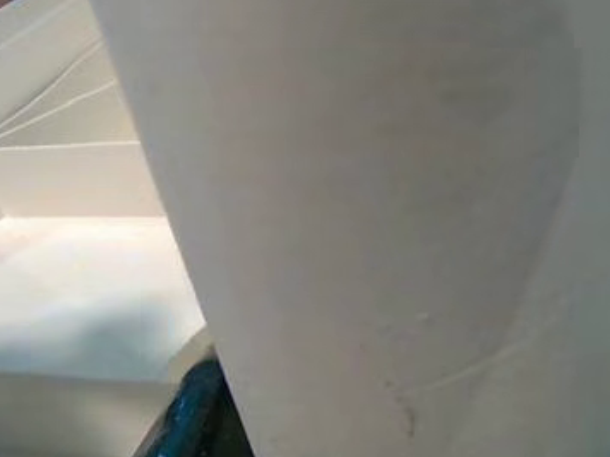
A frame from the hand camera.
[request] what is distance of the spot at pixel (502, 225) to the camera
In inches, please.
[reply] That's 1.9 inches.
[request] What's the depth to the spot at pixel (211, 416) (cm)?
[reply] That's 6.5 centimetres.
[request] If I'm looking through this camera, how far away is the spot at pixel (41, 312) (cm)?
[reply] Roughly 24.4 centimetres.
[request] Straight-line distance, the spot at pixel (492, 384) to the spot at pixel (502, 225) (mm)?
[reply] About 12 millimetres apart.
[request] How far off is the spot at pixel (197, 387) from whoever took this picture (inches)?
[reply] Close to 2.7 inches.
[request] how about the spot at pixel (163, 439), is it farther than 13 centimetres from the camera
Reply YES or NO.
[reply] NO
